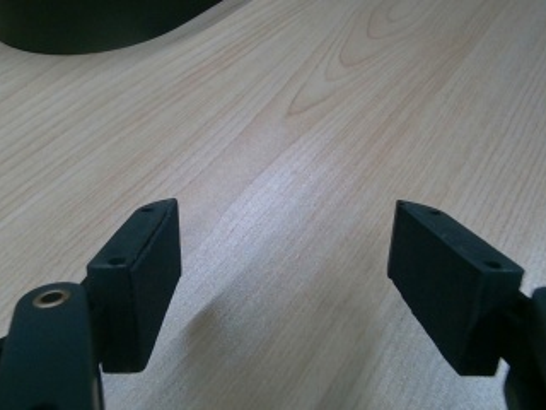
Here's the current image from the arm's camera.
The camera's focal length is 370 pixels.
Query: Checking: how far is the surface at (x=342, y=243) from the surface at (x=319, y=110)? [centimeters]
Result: approx. 6.9 cm
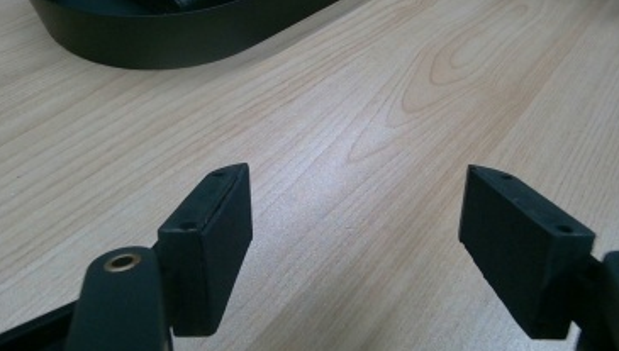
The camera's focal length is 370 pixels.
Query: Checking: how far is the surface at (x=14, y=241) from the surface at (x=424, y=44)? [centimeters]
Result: approx. 22.4 cm
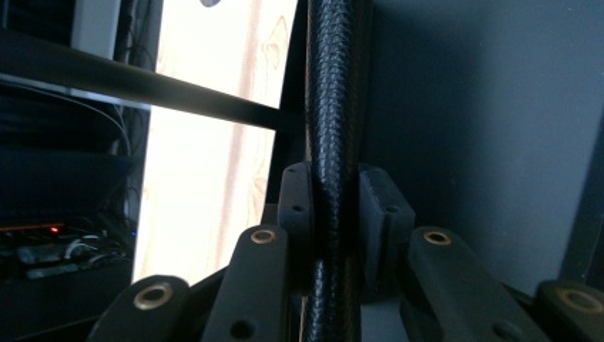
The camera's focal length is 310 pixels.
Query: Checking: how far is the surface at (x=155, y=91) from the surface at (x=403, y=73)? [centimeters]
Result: approx. 12.6 cm
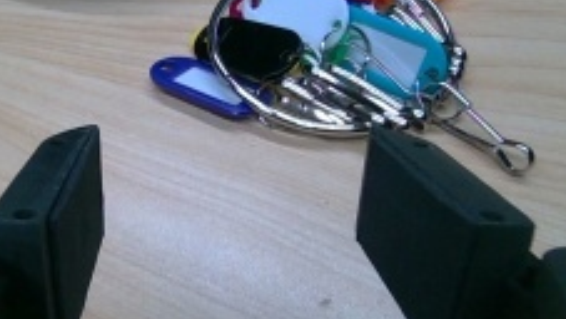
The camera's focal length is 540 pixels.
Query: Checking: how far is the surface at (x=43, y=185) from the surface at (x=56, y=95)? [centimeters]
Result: approx. 13.4 cm
